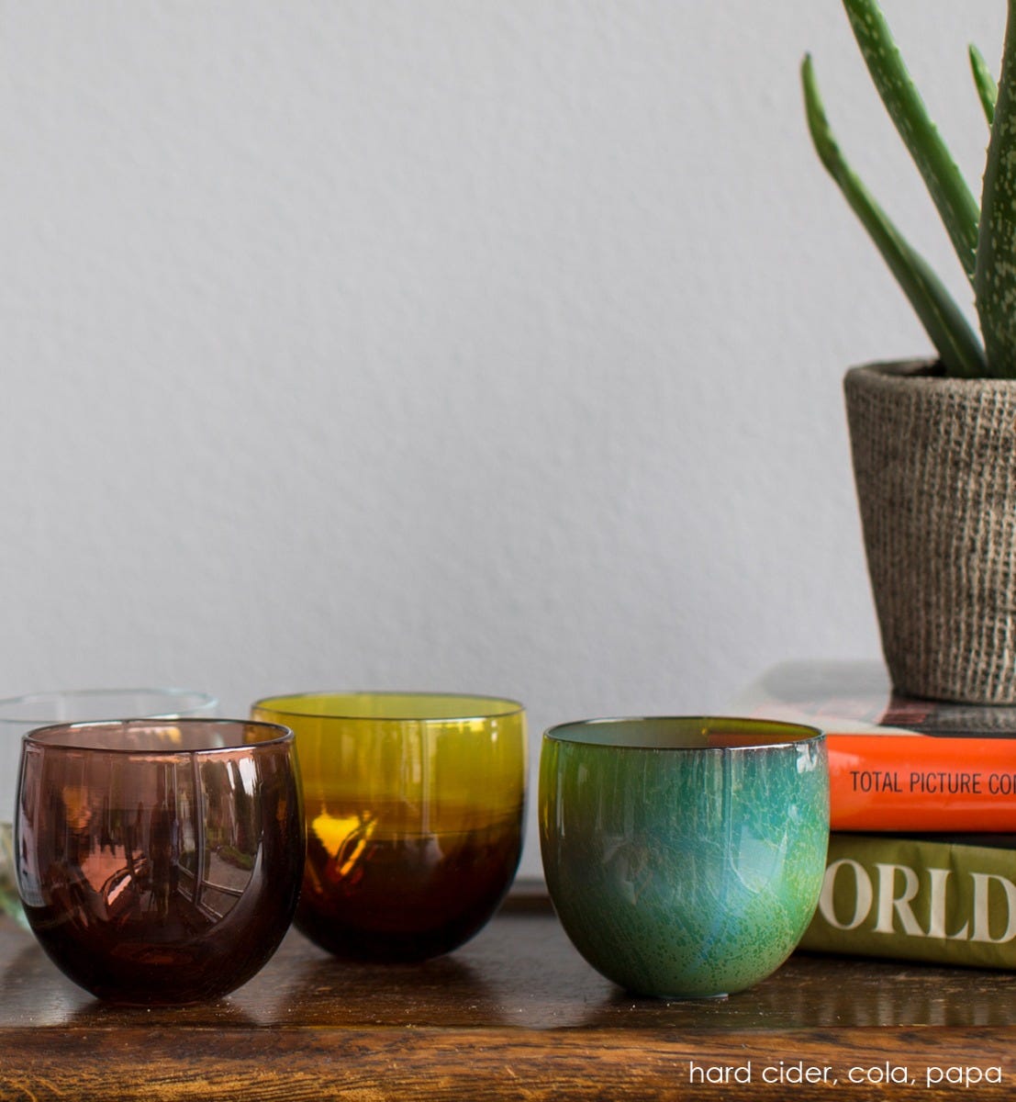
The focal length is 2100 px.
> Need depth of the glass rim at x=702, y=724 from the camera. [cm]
Around 67.9 centimetres.
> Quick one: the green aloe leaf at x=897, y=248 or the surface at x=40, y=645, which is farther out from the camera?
The surface at x=40, y=645 is further away.
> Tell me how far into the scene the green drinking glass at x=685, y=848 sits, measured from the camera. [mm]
The depth is 614 millimetres.
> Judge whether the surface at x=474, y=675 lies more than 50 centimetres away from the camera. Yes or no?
Yes
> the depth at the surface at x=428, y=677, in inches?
Around 34.3 inches.
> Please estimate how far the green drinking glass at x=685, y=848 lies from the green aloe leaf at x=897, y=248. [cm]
I get 23.8 centimetres.
